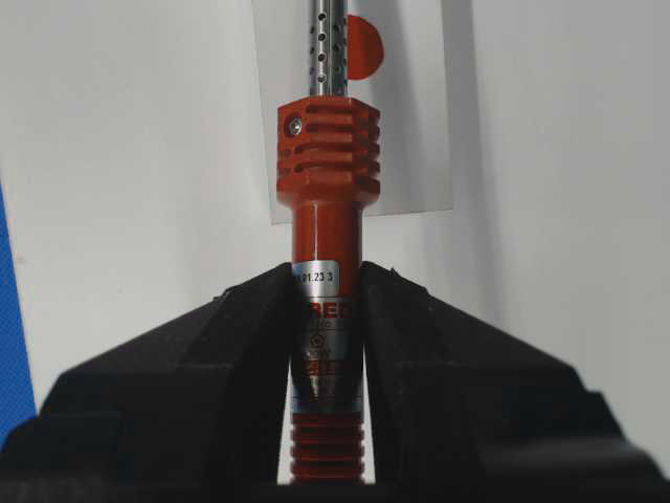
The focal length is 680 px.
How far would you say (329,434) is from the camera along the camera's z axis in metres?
0.143

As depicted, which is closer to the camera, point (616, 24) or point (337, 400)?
point (337, 400)

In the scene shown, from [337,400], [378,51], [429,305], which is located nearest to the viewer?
[429,305]

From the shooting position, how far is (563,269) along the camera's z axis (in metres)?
0.215

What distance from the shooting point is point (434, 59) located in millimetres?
182

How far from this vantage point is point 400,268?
0.215 m

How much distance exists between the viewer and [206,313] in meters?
0.108

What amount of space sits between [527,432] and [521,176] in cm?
15.4

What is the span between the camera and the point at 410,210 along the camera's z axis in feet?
0.612

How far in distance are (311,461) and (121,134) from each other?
0.123m

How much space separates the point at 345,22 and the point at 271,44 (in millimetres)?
27

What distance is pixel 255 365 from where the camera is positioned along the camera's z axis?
10.1 cm

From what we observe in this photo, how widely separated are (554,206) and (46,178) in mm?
160

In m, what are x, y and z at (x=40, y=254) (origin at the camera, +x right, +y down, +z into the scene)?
(-0.092, -0.002, 0.216)

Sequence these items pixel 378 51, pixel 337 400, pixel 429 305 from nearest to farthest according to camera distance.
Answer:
1. pixel 429 305
2. pixel 337 400
3. pixel 378 51

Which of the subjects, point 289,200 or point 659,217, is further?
point 659,217

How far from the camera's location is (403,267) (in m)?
0.215

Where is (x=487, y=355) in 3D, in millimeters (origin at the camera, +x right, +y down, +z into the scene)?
(20, 12, 88)

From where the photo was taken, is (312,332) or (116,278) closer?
(312,332)

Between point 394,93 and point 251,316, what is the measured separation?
3.78 inches

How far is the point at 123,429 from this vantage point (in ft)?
0.234

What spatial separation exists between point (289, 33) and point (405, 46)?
31 mm

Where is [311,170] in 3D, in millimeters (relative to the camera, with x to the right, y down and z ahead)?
(-4, -20, 150)
